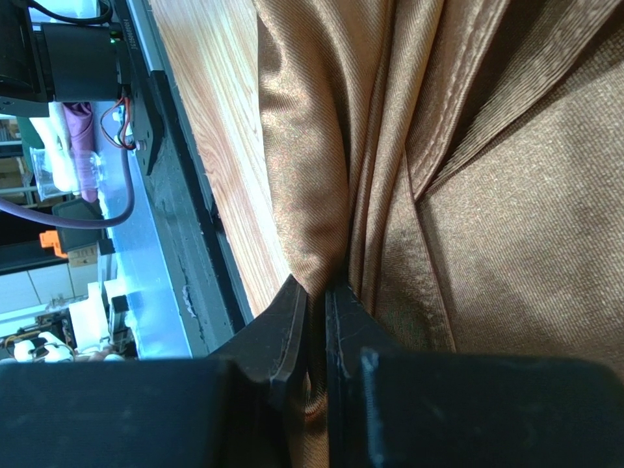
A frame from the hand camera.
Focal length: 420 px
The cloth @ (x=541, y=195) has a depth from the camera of 8.7cm.
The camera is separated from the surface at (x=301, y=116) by 12.0cm.
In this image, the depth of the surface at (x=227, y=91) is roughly 21.8cm.
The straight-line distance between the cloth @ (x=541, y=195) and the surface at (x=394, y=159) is 3.9cm.
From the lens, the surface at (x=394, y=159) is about 11.4cm away.
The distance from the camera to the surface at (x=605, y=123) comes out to 7.4cm.
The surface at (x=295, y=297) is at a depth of 11.5cm.
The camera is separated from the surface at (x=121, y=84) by 36.3cm.
